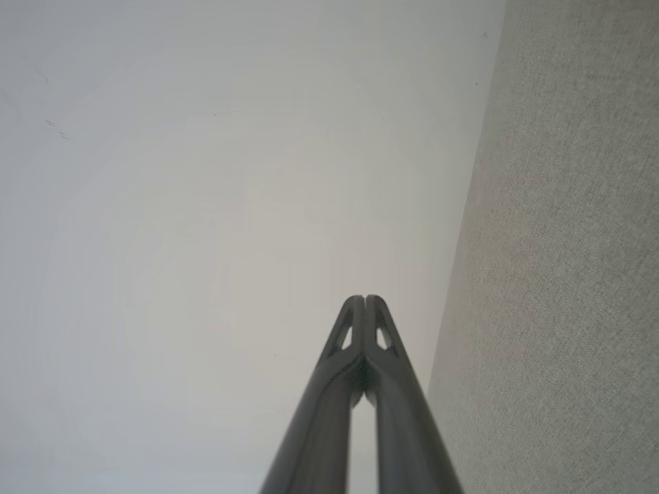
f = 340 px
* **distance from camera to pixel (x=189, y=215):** 64.9cm.
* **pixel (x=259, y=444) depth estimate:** 99.0cm.
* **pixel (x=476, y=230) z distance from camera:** 33.7cm.
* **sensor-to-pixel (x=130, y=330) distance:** 80.3cm.
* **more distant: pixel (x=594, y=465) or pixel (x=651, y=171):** Pixel (x=594, y=465).
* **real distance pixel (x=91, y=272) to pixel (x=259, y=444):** 64.5cm.
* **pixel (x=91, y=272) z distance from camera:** 73.7cm.
